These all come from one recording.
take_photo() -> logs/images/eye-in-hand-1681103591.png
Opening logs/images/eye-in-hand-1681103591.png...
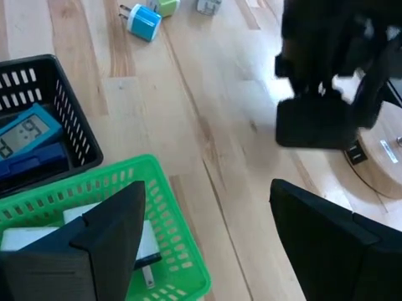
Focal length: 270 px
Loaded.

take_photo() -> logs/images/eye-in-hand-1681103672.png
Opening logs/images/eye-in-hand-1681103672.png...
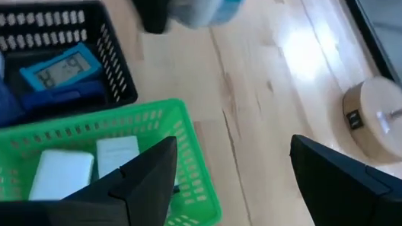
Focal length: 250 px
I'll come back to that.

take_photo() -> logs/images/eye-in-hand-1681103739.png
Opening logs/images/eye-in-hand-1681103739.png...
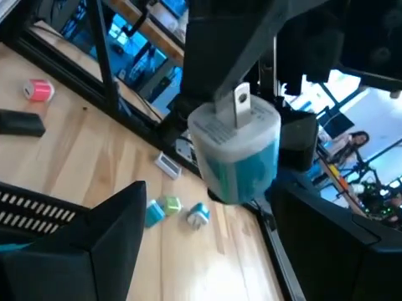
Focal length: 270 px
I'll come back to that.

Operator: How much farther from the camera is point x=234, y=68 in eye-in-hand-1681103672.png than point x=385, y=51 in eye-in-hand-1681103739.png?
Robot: 0.199 m
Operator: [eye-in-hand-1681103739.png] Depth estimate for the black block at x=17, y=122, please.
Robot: Roughly 0.353 m
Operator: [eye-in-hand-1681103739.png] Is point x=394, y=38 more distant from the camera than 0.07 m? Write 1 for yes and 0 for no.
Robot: 1
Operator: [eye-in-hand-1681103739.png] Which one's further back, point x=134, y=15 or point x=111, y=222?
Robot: Point x=134, y=15
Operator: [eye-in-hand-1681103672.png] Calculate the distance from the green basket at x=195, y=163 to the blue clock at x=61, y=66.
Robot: Roughly 0.161 m
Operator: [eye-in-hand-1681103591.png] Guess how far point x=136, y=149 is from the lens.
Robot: Roughly 0.279 m
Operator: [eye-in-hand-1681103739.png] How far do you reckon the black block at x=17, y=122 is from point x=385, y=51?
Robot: Roughly 0.401 m
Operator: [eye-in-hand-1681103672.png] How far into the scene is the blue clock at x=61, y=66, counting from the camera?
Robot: Roughly 0.248 m
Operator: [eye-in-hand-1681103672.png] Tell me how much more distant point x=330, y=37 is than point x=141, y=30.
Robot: Roughly 0.137 m
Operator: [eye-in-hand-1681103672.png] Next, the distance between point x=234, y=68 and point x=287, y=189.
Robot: Roughly 0.170 m
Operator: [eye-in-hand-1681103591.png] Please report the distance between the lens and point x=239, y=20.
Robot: Roughly 0.431 m
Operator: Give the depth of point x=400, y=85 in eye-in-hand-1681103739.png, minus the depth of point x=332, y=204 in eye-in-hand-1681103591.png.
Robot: 0.060 m
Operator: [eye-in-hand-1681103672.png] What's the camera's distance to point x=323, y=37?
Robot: Roughly 0.438 m
